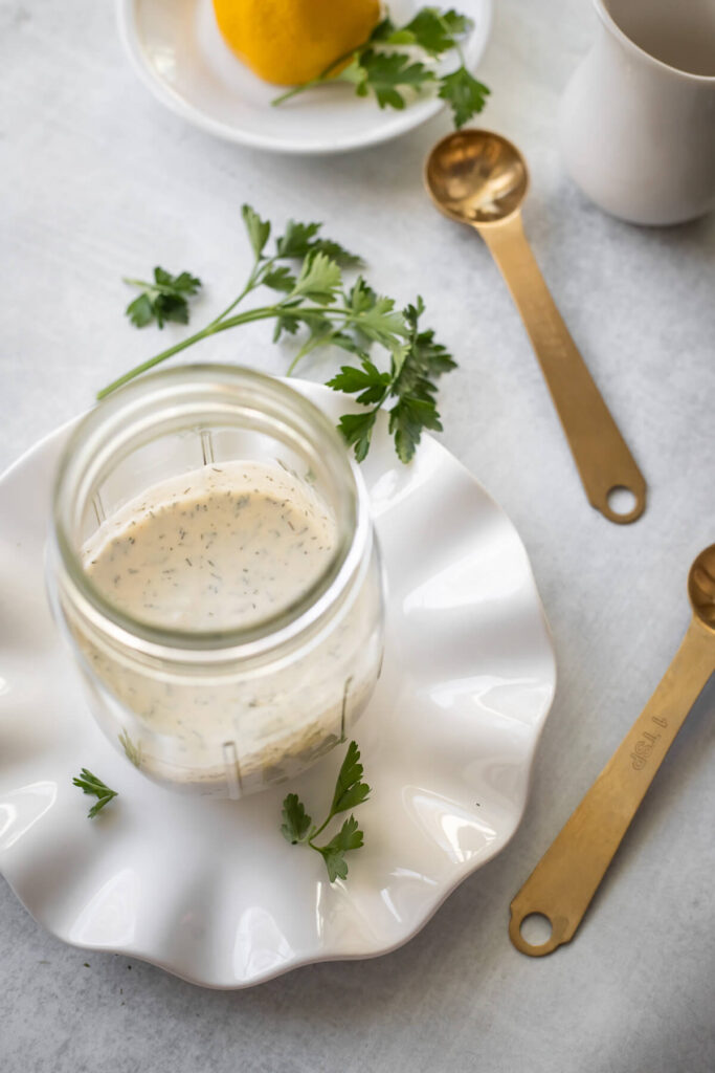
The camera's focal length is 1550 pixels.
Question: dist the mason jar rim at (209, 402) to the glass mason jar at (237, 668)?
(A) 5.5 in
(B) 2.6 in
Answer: (B)

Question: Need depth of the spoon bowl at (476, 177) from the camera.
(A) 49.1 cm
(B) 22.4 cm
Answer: (A)

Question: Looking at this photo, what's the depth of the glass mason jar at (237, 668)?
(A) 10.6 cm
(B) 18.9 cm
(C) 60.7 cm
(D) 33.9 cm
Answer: (D)

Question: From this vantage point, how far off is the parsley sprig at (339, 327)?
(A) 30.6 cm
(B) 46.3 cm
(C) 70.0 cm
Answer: (B)

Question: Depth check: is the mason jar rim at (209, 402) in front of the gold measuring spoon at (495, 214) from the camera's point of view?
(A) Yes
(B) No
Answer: (A)

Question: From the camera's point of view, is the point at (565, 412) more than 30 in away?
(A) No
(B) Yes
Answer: (A)

